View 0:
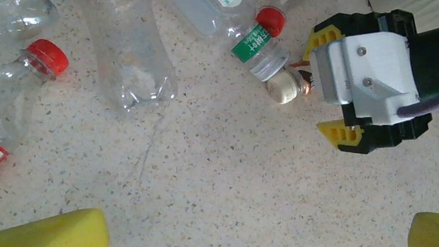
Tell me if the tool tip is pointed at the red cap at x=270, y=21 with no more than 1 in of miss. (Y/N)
Y.

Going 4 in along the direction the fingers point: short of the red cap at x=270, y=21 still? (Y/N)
Y.

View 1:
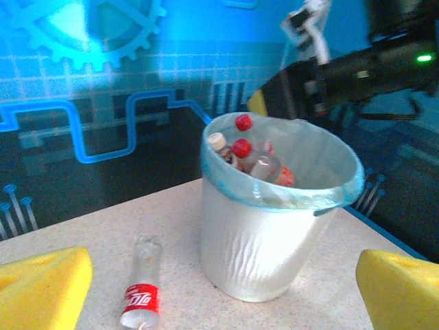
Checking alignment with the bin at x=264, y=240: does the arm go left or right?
Right.

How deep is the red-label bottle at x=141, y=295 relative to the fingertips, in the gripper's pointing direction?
8.9 in.

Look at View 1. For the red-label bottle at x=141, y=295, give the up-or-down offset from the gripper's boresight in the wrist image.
12.7 in down.

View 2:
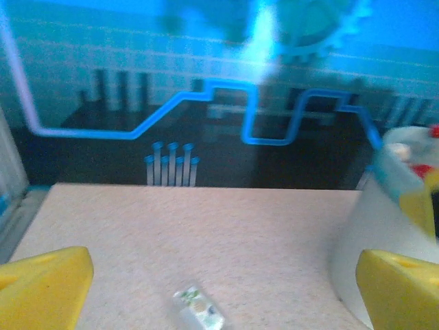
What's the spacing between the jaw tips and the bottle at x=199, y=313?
14.3 in.

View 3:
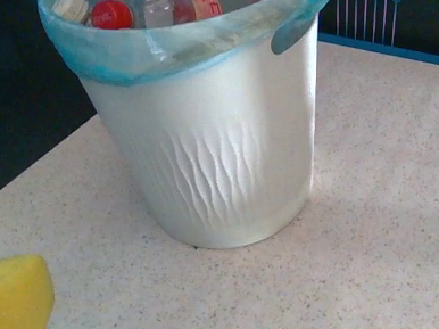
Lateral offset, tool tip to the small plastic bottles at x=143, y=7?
4.3 in to the left.

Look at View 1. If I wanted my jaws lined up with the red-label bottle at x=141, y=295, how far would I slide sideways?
5.3 in to the left.

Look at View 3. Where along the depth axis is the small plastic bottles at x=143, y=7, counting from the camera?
15.0 in.

